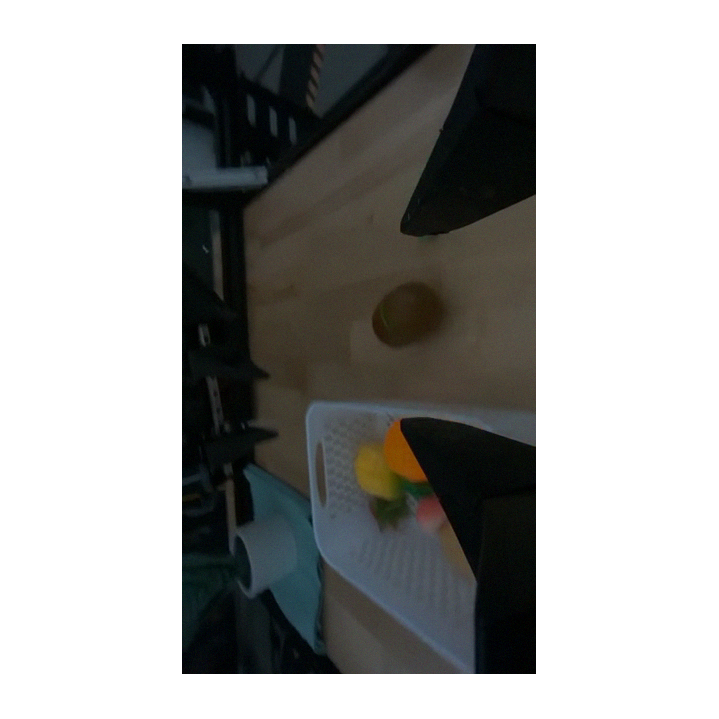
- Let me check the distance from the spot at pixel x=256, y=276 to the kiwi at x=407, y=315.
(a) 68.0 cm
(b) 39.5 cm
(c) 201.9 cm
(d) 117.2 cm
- (b) 39.5 cm
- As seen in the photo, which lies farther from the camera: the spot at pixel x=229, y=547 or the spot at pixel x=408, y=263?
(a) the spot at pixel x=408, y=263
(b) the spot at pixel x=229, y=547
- (b) the spot at pixel x=229, y=547
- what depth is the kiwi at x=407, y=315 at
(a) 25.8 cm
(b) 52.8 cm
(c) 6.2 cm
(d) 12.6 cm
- (a) 25.8 cm
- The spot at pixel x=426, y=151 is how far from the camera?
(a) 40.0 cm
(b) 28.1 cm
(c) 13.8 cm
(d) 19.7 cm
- (b) 28.1 cm
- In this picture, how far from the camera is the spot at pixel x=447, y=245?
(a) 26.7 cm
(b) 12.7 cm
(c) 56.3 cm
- (a) 26.7 cm
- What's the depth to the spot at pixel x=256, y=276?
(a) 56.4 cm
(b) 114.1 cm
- (a) 56.4 cm
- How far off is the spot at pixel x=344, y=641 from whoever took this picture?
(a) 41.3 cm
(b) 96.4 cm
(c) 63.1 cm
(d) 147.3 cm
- (a) 41.3 cm
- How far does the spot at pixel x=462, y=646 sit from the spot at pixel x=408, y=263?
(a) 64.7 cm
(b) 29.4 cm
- (b) 29.4 cm
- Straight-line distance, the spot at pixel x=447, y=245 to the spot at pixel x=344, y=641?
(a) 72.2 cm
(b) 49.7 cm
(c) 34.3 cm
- (b) 49.7 cm
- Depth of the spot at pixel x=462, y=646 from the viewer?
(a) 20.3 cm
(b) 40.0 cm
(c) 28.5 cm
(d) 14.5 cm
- (a) 20.3 cm
